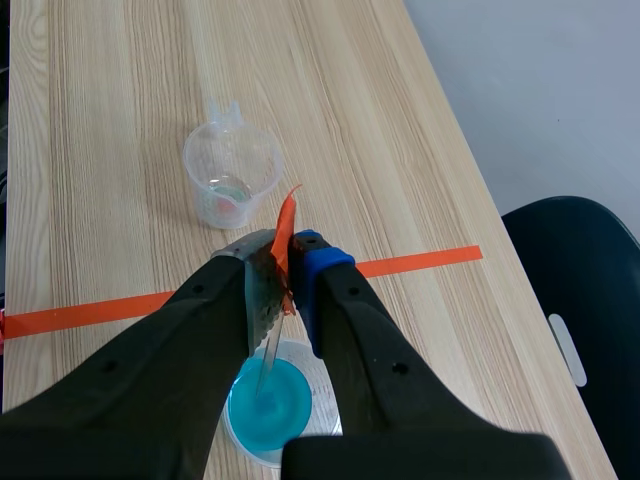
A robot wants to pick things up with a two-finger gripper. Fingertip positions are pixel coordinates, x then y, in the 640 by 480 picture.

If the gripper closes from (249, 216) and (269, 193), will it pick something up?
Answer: No

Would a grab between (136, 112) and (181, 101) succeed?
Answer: No

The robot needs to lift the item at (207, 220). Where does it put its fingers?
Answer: [[160, 188], [213, 160]]

